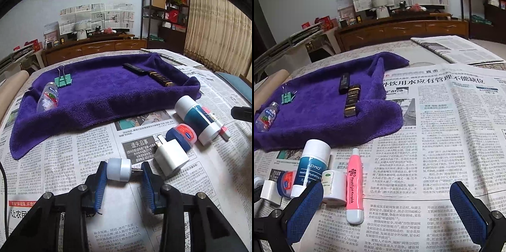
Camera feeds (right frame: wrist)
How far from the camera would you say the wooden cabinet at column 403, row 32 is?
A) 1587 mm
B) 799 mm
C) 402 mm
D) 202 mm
A
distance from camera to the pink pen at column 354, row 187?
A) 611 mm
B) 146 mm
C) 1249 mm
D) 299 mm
B
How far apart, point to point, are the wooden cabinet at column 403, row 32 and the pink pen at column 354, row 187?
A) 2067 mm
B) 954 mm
A
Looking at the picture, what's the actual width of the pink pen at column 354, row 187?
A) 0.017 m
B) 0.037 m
A
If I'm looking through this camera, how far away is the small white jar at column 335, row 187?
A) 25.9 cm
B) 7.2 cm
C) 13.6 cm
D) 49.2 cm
C
